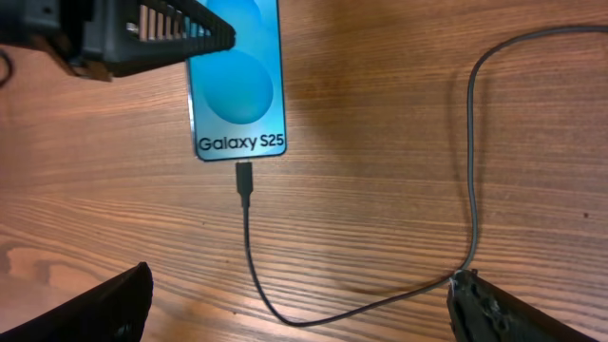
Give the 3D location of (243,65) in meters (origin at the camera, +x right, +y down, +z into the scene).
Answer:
(-0.040, -0.073, 0.215)

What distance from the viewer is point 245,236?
1.120ft

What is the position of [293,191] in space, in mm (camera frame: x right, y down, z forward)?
(-8, 22, 317)

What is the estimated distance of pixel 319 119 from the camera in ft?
0.99

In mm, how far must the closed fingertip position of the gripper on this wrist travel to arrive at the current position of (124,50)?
162

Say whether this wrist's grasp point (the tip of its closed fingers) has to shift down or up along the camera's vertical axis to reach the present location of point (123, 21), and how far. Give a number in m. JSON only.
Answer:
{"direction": "up", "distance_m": 0.118}

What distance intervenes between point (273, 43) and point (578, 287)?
28.7 cm

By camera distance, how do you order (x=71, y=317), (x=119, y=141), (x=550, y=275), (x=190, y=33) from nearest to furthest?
(x=71, y=317)
(x=190, y=33)
(x=550, y=275)
(x=119, y=141)

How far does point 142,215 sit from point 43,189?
0.761ft

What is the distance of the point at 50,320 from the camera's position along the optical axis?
61mm

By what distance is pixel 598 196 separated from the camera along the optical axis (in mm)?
219

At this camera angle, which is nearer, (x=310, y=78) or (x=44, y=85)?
(x=310, y=78)

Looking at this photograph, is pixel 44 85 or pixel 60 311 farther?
pixel 44 85

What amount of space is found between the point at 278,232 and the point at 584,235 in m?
0.25

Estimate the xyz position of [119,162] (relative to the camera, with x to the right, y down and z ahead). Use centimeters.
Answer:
(-25.0, -1.0, 42.1)

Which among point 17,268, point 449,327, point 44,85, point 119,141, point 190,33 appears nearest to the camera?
point 190,33

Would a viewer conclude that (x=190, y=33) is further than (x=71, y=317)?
Yes

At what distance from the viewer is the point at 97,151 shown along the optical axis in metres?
0.44

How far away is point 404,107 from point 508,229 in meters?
0.13

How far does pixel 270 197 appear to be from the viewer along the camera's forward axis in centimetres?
32.8

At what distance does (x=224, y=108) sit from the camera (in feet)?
0.69

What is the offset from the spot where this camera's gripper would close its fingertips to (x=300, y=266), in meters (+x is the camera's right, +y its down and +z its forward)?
(0.000, 0.065, 0.224)

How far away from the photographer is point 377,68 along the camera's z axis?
0.906ft

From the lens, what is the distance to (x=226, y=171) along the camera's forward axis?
0.35 m

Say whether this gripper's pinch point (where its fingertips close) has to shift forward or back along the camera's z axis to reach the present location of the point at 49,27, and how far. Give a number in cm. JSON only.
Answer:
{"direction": "forward", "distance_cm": 4.7}

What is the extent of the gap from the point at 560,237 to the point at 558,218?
0.045 ft

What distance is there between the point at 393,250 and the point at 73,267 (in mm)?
491
